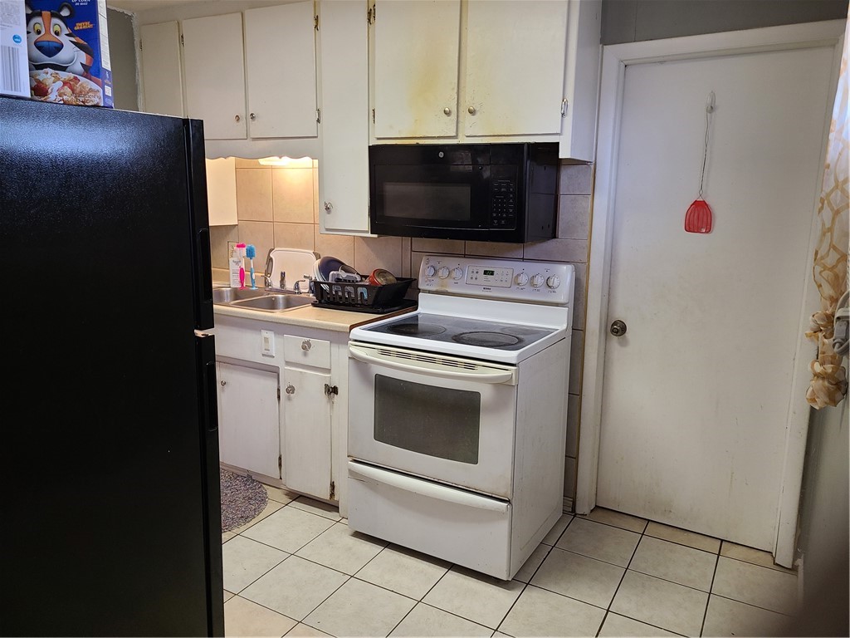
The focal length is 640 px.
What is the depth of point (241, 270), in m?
3.69
